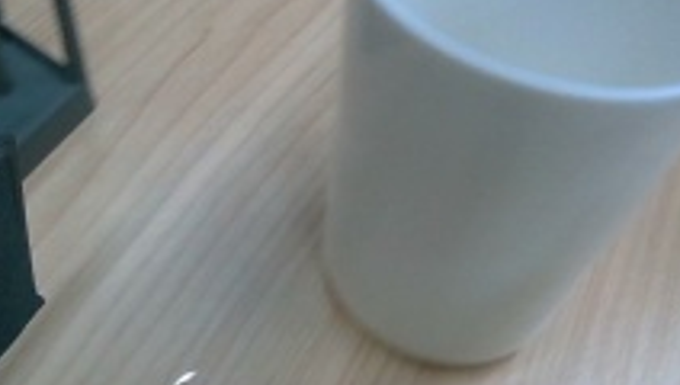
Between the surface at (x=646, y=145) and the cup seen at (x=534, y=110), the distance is 0.02 m.
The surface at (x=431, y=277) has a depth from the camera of 0.15 m.
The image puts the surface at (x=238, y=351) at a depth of 0.18 m.
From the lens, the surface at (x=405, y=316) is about 0.17 m away.
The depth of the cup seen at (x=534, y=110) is 0.11 m.
